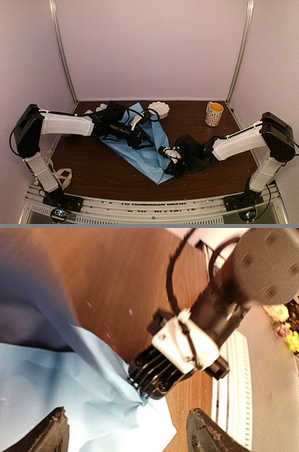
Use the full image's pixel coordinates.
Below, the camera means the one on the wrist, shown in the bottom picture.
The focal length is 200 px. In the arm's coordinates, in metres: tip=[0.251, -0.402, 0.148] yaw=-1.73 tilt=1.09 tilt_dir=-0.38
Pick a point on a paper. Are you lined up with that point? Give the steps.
Paper: pixel (22, 394)
Going straight down, the gripper lands at: (81, 428)
Gap right in the picture ≈ -0.072 m
Gap up in the picture ≈ 0.028 m
Picture right, in the arm's axes = (cos(yaw), sin(yaw)) = (cos(-1.73), sin(-1.73)) = (-0.159, -0.987)
Picture up, in the arm's axes = (-sin(yaw), cos(yaw)) = (0.987, -0.159)
Move = gap right × picture right + gap up × picture up = -0.072 × (-0.159, -0.987) + 0.028 × (0.987, -0.159) = (0.039, 0.067) m
New position = tip + move = (0.251, -0.402) + (0.039, 0.067) = (0.290, -0.335) m
Length of the move = √(0.039² + 0.067²) = 0.078 m
Lined up (within 0.02 m)? 0.078 ≥ 0.02, so no
